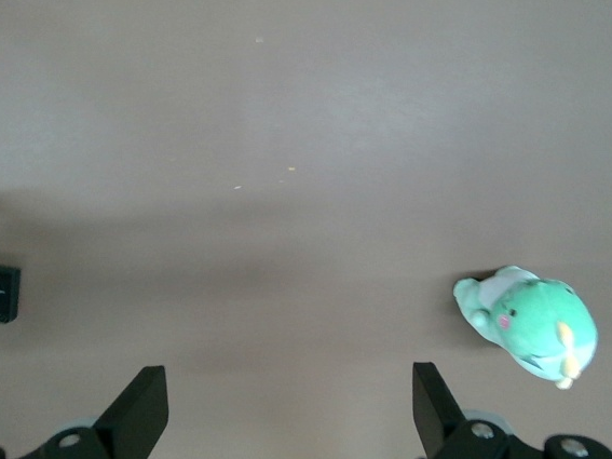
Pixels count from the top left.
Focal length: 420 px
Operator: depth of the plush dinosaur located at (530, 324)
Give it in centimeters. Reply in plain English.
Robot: The plush dinosaur located at (530, 324) lies at roughly 43.9 centimeters from the camera.
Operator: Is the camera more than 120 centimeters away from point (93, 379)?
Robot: No.
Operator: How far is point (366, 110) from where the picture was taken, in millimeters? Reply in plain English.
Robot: Point (366, 110) lies at roughly 567 millimeters from the camera.
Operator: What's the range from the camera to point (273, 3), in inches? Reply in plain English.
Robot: Relative to the camera, point (273, 3) sits at a depth of 21.4 inches.
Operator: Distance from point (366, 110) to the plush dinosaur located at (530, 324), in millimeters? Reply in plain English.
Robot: Between the plush dinosaur located at (530, 324) and point (366, 110), the distance is 333 millimeters.
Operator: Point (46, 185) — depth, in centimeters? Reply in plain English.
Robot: The camera sees point (46, 185) at a depth of 59.9 centimeters.
